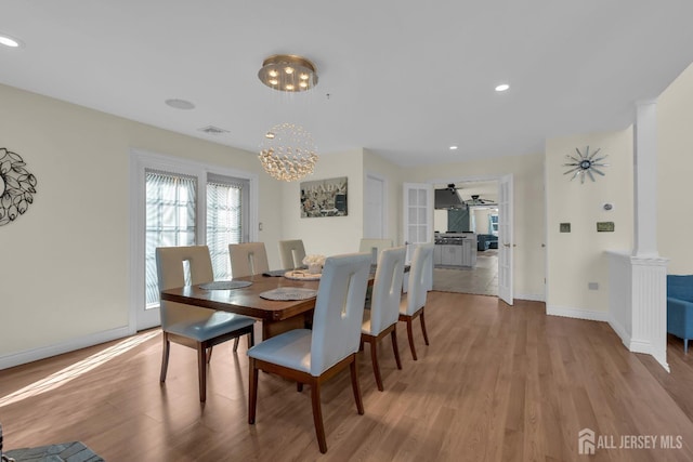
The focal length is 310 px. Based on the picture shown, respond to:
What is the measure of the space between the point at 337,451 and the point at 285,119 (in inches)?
124

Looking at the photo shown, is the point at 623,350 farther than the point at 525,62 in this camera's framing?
Yes

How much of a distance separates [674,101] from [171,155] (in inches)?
245

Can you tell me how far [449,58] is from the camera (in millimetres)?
2279

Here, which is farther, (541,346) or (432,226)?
(432,226)

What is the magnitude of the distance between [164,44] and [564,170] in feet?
15.2

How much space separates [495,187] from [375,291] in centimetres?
868

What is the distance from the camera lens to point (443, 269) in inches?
357

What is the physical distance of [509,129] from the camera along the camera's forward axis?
12.8 feet

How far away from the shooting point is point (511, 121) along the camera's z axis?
3.62 meters

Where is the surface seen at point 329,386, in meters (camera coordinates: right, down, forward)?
(-0.12, 1.16, 2.32)

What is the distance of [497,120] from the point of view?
3576mm

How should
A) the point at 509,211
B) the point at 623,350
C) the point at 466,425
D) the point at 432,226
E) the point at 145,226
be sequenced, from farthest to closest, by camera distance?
the point at 432,226, the point at 509,211, the point at 145,226, the point at 623,350, the point at 466,425

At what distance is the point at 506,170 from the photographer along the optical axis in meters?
5.33

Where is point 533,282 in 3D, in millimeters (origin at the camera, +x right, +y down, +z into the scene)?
(3036, 845, 5070)

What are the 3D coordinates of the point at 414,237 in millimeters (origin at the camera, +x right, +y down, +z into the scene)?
(1313, 126, 6055)

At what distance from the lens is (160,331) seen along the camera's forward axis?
3637 millimetres

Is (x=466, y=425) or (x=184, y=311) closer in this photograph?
(x=466, y=425)

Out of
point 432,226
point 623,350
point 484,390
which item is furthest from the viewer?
point 432,226

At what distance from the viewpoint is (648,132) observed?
2.98 metres

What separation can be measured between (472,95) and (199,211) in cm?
358

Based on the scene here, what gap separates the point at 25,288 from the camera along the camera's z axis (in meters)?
2.77

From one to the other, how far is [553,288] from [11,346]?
590 cm
